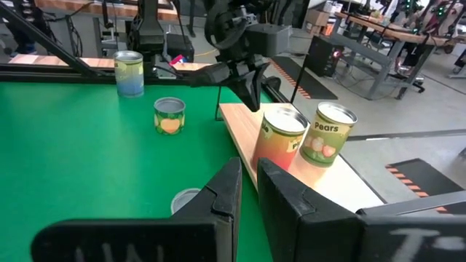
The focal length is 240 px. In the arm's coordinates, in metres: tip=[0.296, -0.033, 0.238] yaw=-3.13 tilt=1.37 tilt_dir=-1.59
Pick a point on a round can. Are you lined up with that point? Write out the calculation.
Round can: at (336, 119)
Going straight down, the gripper lands: below the picture
Gap right in the picture ~ 0.172 m
Gap up in the picture ~ 0.248 m
Picture right, in the arm's axes = (cos(yaw), sin(yaw)) = (cos(-3.13), sin(-3.13)) = (-1.000, -0.012)
Picture up, in the arm's axes = (-sin(yaw), cos(yaw)) = (0.012, -1.000)
Move = gap right * picture right + gap up * picture up = 0.172 * (-1.000, -0.012) + 0.248 * (0.012, -1.000) = (-0.169, -0.250) m
New position = tip + move = (0.296, -0.033) + (-0.169, -0.250) = (0.127, -0.283) m
Length of the move = sqrt((-0.169)**2 + (-0.250)**2) = 0.302 m
Lined up (within 0.02 m)? 0.302 >= 0.02, so no
